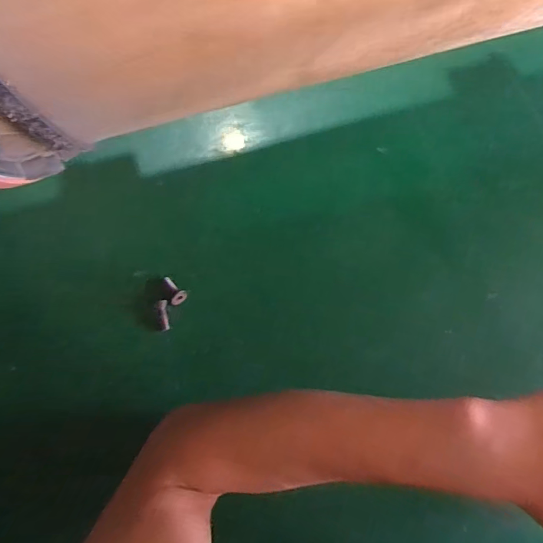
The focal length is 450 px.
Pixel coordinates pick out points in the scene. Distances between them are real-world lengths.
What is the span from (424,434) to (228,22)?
24.4 cm

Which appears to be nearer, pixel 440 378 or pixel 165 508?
pixel 165 508

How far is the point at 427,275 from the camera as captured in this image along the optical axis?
0.48 m

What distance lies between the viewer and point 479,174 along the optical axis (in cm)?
51.4

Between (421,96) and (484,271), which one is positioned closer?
(484,271)

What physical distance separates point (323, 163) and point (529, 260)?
0.25 metres

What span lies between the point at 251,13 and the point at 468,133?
432 millimetres

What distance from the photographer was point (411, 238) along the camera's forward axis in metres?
0.50

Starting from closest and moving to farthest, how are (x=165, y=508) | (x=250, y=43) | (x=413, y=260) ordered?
(x=250, y=43) < (x=165, y=508) < (x=413, y=260)

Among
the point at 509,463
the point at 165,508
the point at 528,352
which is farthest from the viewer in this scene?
the point at 528,352

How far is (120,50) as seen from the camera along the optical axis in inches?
6.95

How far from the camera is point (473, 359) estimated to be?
434mm

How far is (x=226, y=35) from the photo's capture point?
183 mm

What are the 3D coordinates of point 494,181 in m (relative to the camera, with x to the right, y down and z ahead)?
(0.254, -0.102, 0.510)

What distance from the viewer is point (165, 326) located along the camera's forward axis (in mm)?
459

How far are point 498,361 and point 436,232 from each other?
0.491 ft

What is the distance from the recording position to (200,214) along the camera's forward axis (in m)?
0.52

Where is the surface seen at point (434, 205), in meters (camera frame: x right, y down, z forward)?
(0.185, -0.074, 0.507)

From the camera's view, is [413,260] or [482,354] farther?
[413,260]

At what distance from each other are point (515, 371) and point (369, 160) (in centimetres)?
27.8

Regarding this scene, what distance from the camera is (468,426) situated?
26.1cm

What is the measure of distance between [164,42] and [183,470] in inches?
10.53

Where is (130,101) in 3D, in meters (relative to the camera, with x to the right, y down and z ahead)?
(-0.068, -0.082, 0.217)
